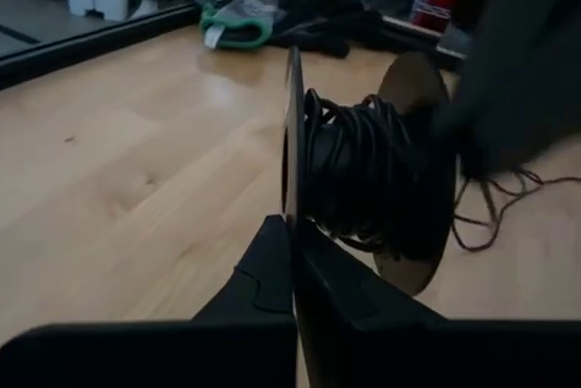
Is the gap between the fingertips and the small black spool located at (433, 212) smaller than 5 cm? yes
